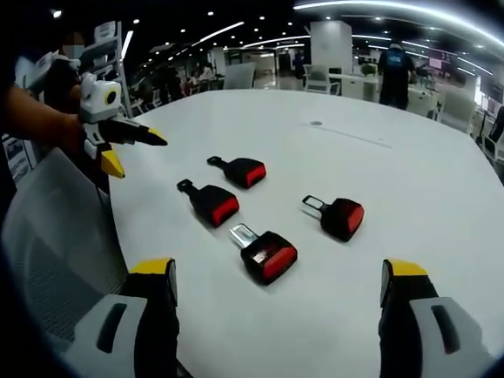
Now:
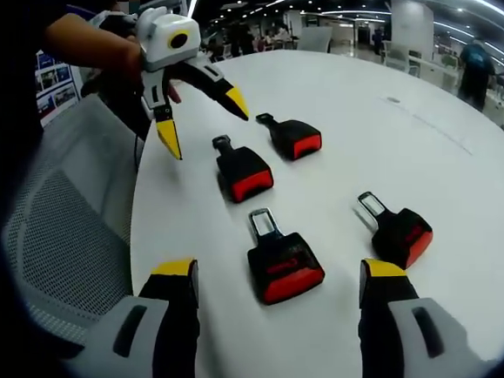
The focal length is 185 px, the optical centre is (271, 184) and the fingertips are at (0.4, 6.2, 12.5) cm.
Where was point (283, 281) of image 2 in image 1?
[271, 262]
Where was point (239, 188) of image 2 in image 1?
[216, 215]
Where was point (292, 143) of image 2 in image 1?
[243, 175]
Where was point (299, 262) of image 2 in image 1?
[277, 246]
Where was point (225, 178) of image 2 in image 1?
[201, 211]
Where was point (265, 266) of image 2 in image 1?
[255, 257]
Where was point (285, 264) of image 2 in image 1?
[269, 250]
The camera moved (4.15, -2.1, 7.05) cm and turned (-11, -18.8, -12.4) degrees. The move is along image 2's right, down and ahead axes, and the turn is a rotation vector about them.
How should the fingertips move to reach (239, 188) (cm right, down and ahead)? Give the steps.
In image 1: (216, 215)
Lens distortion: small
With the camera's turn undone = (216, 215) rotated by (11, 18.8, 12.4) degrees = (277, 173)
Disparity in x = 277 - 239 = 38 px
Pixels from centre = 277 - 271 = 6 px
Depth = (focal length * move right - pixels from centre * move ahead) / disparity = (185 * 4.15 - 6 * 7.05) / 38 = (767.75 - 42.3) / 38 = 725.45 / 38 = 19.1 cm
Right of the camera = (x - centre x) * depth / focal length = (239 - 271) * 19.1 / 185 = -3.3 cm
Down from the camera = (y - centre y) * depth / focal length = (188 - 184) * 19.1 / 185 = 0.4 cm
From the fingertips = (right, down, depth) - fingertips = (-3.3, 0.4, 19.1) - (0.4, 6.2, 12.5) = (-3.7, -5.8, 6.6) cm
Would the fingertips close on that exact spot? no
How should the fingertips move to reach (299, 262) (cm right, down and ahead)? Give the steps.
In image 1: (277, 246)
Lens distortion: small
With the camera's turn undone = (277, 246) rotated by (11, 18.8, 12.4) degrees = (328, 217)
Disparity in y = 217 - 262 = -45 px
Pixels from centre = 217 - 184 = 33 px
Depth = (focal length * move down - pixels from centre * move ahead) / disparity = (185 * (-2.1) - 33 * 7.05) / (-45) = (-388.5 - 232.65) / (-45) = -621.15 / (-45) = 13.8 cm
Right of the camera: about 2.2 cm
Down from the camera: about 6.3 cm
From the fingertips = (right, down, depth) - fingertips = (2.2, 6.3, 13.8) - (0.4, 6.2, 12.5) = (1.8, 0.1, 1.3) cm
Would the fingertips close on that exact spot? maybe
